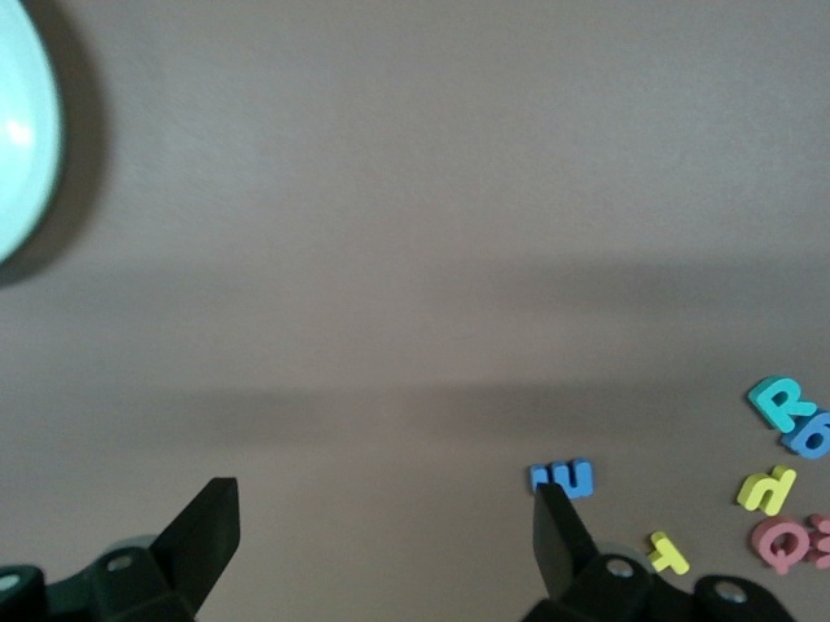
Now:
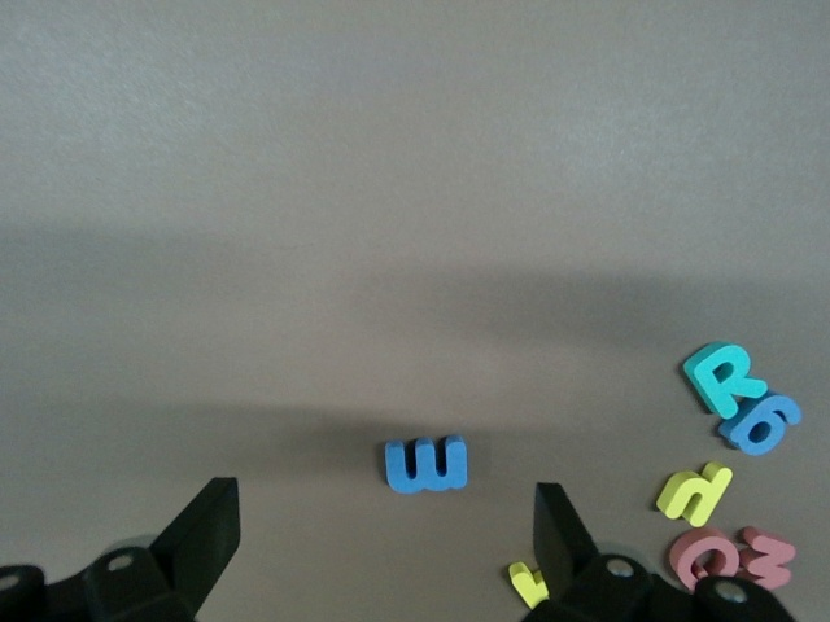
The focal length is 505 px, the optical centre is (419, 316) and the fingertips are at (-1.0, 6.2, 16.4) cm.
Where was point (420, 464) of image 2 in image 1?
[557, 480]
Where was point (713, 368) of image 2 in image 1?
[772, 396]
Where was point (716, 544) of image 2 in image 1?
[789, 529]
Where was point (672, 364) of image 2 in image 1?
[738, 395]
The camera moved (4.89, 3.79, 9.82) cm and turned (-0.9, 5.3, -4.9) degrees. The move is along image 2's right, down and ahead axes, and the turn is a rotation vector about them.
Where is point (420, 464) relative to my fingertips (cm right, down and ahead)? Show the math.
Same point in image 1: (557, 480)
Lens distortion: small
Corrected for the turn = (557, 480) rotated by (0.9, -5.3, 4.9) degrees = (494, 477)
Disparity in x = 494 - 420 = 74 px
Pixels from centre = 494 - 419 = 75 px
Depth = (focal length * move right - pixels from centre * move ahead) / disparity = (505 * 4.89 - 75 * 9.82) / 74 = (2469.45 - 736.5) / 74 = 1732.95 / 74 = 23.4 cm
Right of the camera = (x - centre x) * depth / focal length = (420 - 419) * 23.4 / 505 = 0.0 cm
Down from the camera = (y - centre y) * depth / focal length = (464 - 316) * 23.4 / 505 = 6.9 cm
From the fingertips = (right, down, depth) - fingertips = (0.0, 6.9, 23.4) - (-1.0, 6.2, 16.4) = (1.0, 0.7, 7.0) cm
Between the fingers? no
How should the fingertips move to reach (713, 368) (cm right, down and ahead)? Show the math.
Same point in image 1: (772, 396)
Lens distortion: small
Corrected for the turn = (772, 396) rotated by (0.9, -5.3, 4.9) degrees = (699, 410)
Disparity in y = 410 - 368 = 42 px
Pixels from centre = 410 - 316 = 94 px
Depth = (focal length * move down - pixels from centre * move ahead) / disparity = (505 * 3.79 - 94 * 9.82) / 42 = (1913.95 - 923.08) / 42 = 990.87 / 42 = 23.6 cm
Right of the camera: about 14.0 cm
Down from the camera: about 2.5 cm
From the fingertips = (right, down, depth) - fingertips = (14.0, 2.5, 23.6) - (-1.0, 6.2, 16.4) = (15.0, -3.7, 7.2) cm
Between the fingers? no
